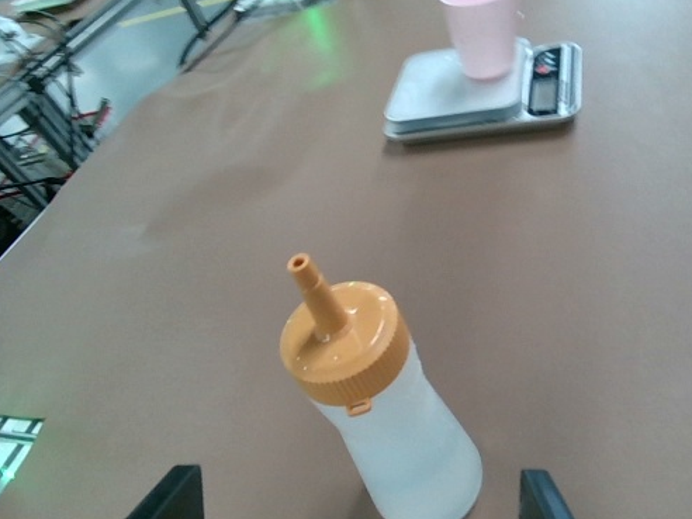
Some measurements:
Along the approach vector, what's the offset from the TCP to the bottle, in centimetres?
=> About 6.2 cm
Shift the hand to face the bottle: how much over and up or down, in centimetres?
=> 0.1 cm right, 0.4 cm up
